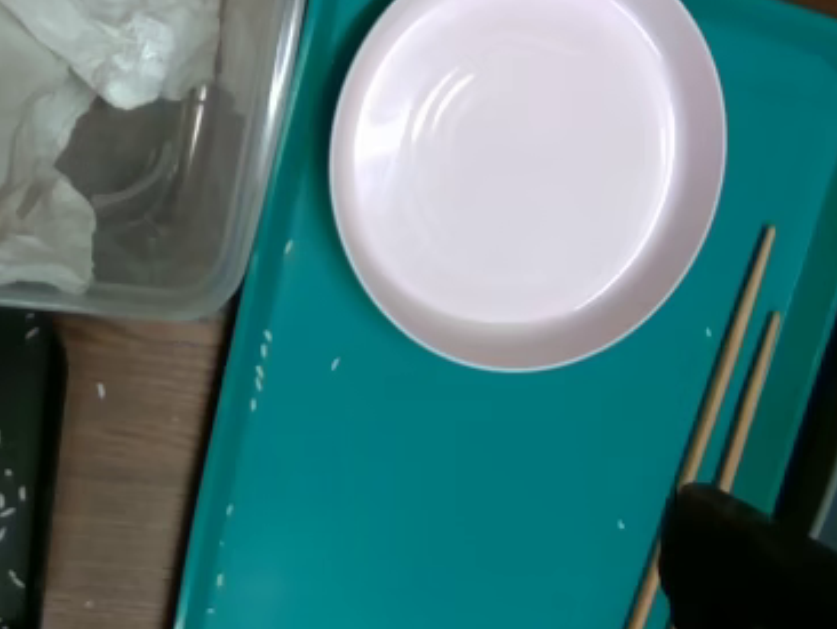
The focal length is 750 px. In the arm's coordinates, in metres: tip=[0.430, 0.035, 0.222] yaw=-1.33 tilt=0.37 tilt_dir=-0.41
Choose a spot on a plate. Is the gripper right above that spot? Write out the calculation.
Plate: pixel (529, 140)
Going straight down, the gripper lands at: (207, 297)
Gap right in the image ≈ 0.153 m
Gap up in the image ≈ 0.044 m
Image right, in the arm's axes = (cos(yaw), sin(yaw)) = (cos(-1.33), sin(-1.33)) = (0.238, -0.971)
Image up, in the arm's axes = (-sin(yaw), cos(yaw)) = (0.971, 0.238)
Move = gap right × image right + gap up × image up = 0.153 × (0.238, -0.971) + 0.044 × (0.971, 0.238) = (0.079, -0.138) m
Target = tip + move = (0.430, 0.035) + (0.079, -0.138) = (0.509, -0.103) m
Length of the move = √(0.079² + (-0.138)²) = 0.159 m
Lined up (within 0.02 m)? 0.159 ≥ 0.02, so no
